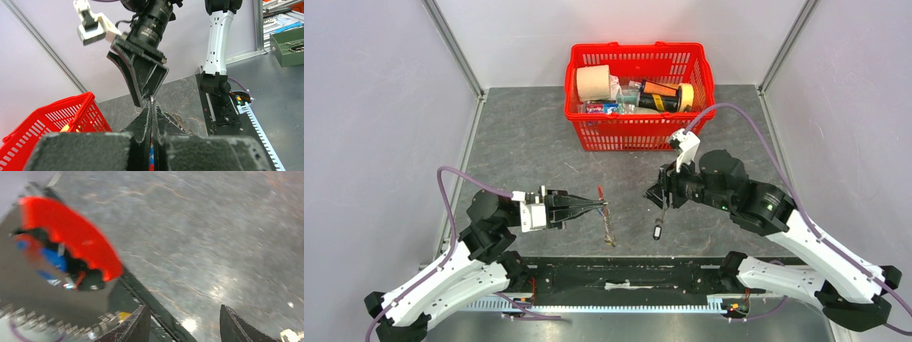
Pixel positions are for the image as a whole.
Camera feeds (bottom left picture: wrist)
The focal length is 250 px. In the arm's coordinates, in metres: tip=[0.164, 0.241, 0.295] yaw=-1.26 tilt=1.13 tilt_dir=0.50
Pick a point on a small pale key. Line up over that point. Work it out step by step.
Small pale key: pixel (290, 337)
Where the gripper would land: (249, 326)
Gap right in the picture ≈ 0.061 m
Gap up in the picture ≈ -0.019 m
Picture right, in the arm's axes = (cos(yaw), sin(yaw)) = (cos(-1.26), sin(-1.26)) = (0.306, -0.952)
Picture up, in the arm's axes = (-sin(yaw), cos(yaw)) = (0.952, 0.306)
Move = gap right × picture right + gap up × picture up = 0.061 × (0.306, -0.952) + (-0.019) × (0.952, 0.306) = (0.001, -0.064) m
Goal = tip + move = (0.164, 0.241) + (0.001, -0.064) = (0.165, 0.177) m
Length of the move = √(0.001² + (-0.064)²) = 0.064 m
Lined up before moving (within 0.02 m)? 0.064 ≥ 0.02, so no
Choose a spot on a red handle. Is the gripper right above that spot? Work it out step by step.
Red handle: pixel (70, 238)
Where the gripper would land: (249, 326)
Gap right in the picture ≈ -0.090 m
Gap up in the picture ≈ 0.058 m
Picture right, in the arm's axes = (cos(yaw), sin(yaw)) = (cos(-1.26), sin(-1.26)) = (0.306, -0.952)
Picture up, in the arm's axes = (-sin(yaw), cos(yaw)) = (0.952, 0.306)
Move = gap right × picture right + gap up × picture up = -0.090 × (0.306, -0.952) + 0.058 × (0.952, 0.306) = (0.028, 0.103) m
Goal = tip + move = (0.164, 0.241) + (0.028, 0.103) = (0.192, 0.344) m
Length of the move = √(0.028² + 0.103²) = 0.107 m
Lined up (within 0.02 m)? 0.107 ≥ 0.02, so no
